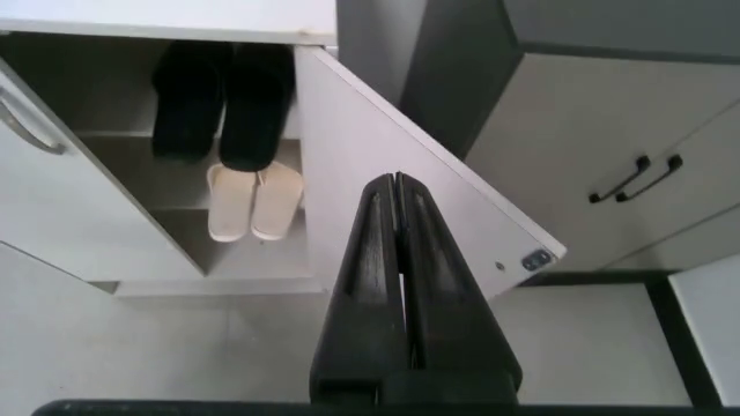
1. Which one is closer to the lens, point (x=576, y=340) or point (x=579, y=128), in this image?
Point (x=579, y=128)
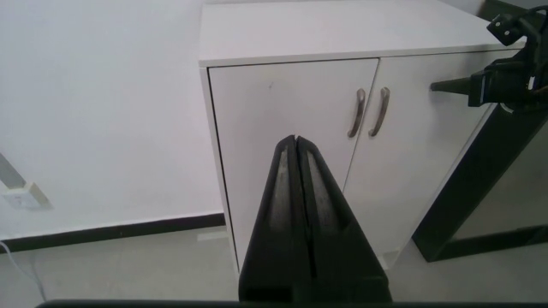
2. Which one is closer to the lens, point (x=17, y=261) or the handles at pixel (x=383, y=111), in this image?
The handles at pixel (x=383, y=111)
